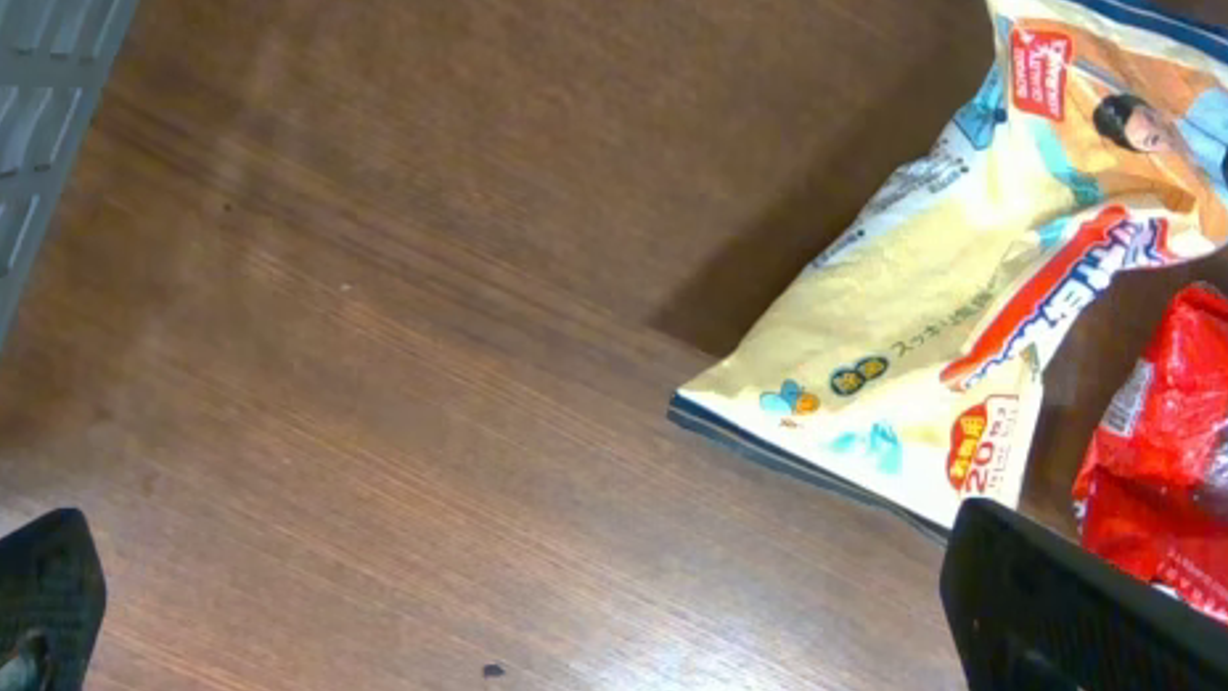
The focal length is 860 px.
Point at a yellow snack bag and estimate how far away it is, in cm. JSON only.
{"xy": [1136, 141], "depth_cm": 23.5}
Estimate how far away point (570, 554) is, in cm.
33.2
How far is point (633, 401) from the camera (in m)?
0.33
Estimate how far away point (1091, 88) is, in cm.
24.0
